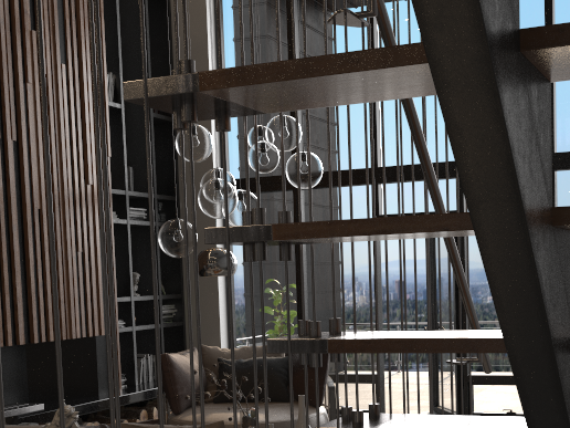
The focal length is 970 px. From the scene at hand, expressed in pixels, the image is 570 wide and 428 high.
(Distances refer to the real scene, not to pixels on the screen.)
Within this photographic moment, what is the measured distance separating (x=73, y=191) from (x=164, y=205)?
1.99 meters

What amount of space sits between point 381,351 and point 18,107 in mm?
6590

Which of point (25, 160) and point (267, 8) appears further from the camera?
point (267, 8)

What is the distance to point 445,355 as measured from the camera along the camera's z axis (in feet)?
32.0

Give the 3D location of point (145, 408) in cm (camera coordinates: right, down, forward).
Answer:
(-134, 185, 910)

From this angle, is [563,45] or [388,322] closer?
[563,45]

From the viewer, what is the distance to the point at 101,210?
57.0 inches

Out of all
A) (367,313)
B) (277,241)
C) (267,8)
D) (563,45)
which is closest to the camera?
(563,45)

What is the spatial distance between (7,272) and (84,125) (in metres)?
1.68

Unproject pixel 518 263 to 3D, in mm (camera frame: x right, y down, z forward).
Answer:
(338, 72, 1396)

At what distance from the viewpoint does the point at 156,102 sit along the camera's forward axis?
63.4 inches

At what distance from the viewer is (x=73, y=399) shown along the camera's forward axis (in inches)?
332

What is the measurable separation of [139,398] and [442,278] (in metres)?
3.29

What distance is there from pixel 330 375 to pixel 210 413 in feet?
8.00

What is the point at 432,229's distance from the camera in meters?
1.61

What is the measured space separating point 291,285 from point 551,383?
8576 millimetres

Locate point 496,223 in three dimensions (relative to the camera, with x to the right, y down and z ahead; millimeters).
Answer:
(295, 15, 1352)

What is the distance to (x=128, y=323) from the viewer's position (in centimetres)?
946

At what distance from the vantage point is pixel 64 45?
8.61 metres

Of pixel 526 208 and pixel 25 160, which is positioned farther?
pixel 25 160

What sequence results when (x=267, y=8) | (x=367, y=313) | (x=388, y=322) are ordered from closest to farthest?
(x=388, y=322) → (x=367, y=313) → (x=267, y=8)

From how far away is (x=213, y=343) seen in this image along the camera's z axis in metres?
10.2

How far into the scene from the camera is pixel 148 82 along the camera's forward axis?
157 centimetres
